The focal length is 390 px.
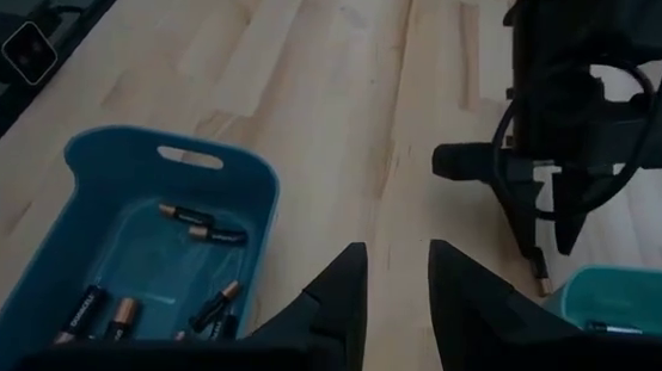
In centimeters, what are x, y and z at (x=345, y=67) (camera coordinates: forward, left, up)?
(43.9, -1.7, 13.2)

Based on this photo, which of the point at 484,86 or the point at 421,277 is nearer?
the point at 421,277

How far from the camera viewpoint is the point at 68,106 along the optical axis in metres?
0.374

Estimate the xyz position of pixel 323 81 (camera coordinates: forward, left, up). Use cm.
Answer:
(42.4, 0.8, 11.2)

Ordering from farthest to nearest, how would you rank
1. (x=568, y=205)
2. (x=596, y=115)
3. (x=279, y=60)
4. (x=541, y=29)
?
(x=279, y=60) > (x=568, y=205) > (x=541, y=29) > (x=596, y=115)

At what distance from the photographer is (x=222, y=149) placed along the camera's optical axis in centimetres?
27.8

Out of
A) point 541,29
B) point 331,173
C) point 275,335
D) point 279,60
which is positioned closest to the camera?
point 275,335

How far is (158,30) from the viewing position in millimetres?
436

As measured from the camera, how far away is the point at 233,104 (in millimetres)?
396

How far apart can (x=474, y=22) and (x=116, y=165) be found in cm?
45.8

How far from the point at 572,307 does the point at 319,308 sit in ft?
1.031

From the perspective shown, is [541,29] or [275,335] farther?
[541,29]

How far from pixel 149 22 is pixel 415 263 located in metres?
0.384

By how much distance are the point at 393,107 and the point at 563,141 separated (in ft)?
0.595

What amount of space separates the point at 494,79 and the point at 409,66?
4.12 inches

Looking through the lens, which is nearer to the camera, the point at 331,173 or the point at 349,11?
the point at 331,173

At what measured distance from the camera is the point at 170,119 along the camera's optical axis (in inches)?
14.87

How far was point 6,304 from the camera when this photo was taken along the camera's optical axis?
0.234m

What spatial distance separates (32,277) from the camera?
24.9 cm

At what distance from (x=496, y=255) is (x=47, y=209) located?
37.7 centimetres

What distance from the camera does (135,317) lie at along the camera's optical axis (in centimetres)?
28.5

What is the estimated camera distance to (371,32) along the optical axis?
47.5 centimetres

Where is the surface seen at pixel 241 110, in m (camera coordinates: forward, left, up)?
(0.393, 0.088, 0.075)
